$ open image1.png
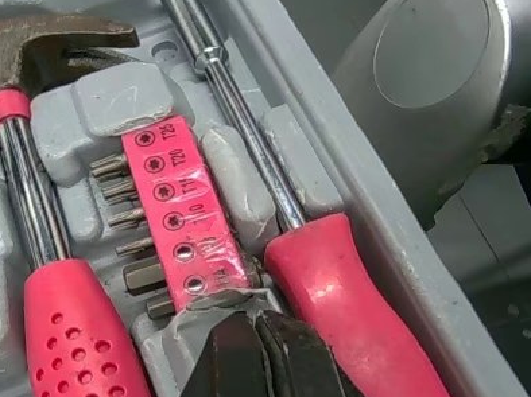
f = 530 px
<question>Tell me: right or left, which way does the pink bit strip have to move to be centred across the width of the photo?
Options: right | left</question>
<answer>right</answer>
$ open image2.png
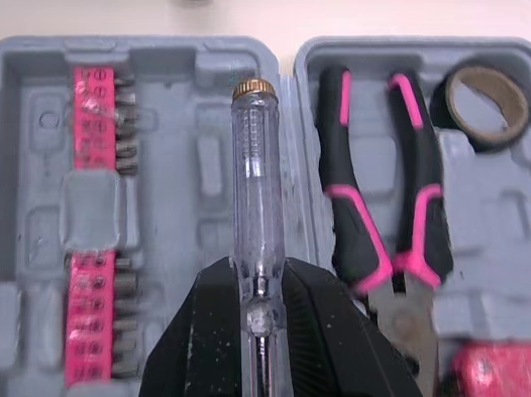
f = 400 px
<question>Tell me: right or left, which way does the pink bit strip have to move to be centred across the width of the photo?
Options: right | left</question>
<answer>left</answer>
